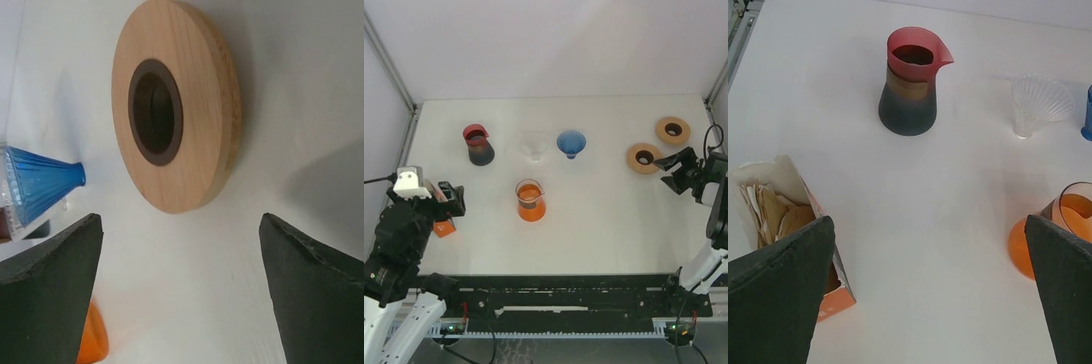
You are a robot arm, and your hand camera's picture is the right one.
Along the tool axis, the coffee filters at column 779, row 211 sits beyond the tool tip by 10.3 cm.
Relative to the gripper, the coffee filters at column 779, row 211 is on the left.
